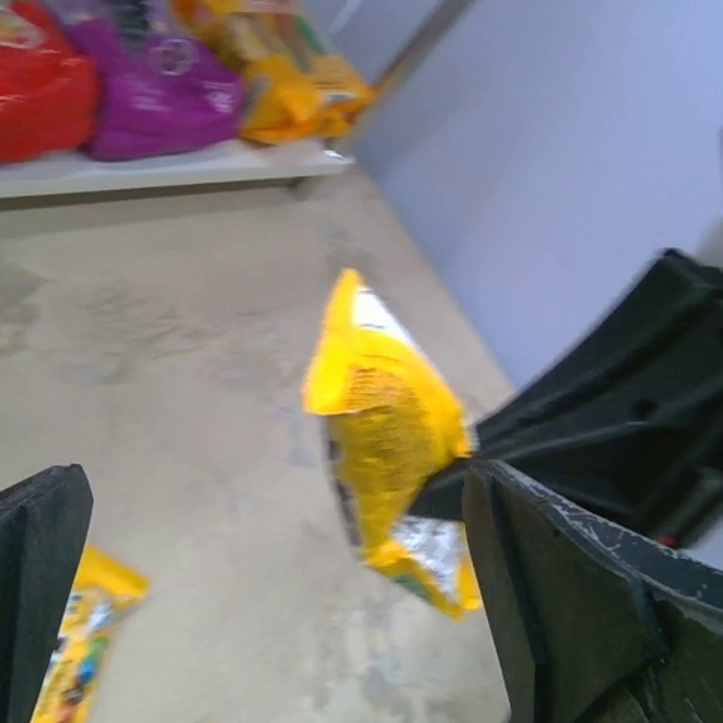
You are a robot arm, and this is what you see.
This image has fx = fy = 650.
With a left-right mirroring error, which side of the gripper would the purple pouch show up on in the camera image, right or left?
right
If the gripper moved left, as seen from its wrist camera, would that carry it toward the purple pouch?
yes
